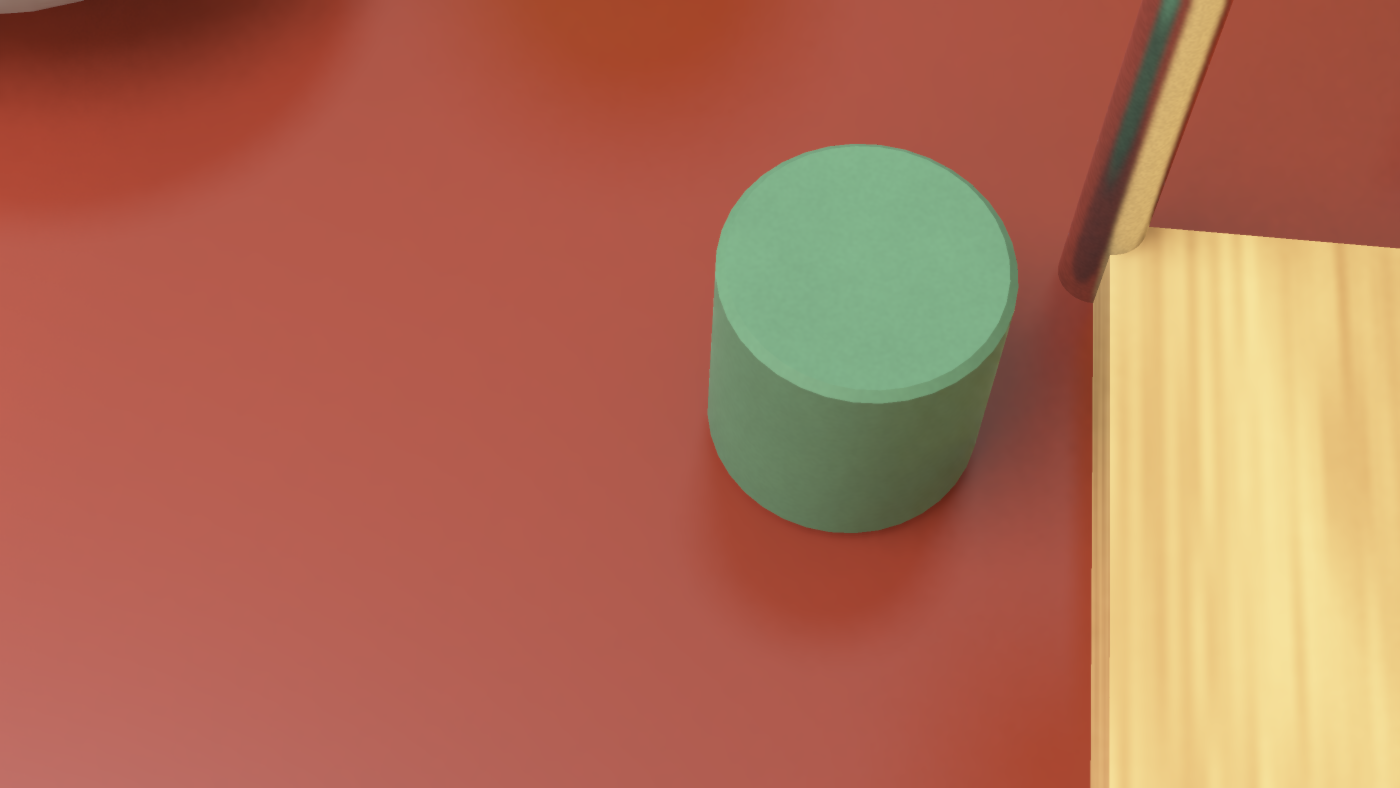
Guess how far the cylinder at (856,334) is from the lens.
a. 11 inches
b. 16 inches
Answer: a.
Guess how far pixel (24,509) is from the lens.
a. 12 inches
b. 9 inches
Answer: a.
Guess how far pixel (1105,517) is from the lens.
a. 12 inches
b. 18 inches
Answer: a.
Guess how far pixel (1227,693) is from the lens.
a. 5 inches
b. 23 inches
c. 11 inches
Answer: c.
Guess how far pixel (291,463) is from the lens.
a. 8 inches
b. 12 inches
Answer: b.
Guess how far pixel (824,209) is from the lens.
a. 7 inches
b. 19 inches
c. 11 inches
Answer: c.
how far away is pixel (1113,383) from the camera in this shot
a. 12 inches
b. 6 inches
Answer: a.
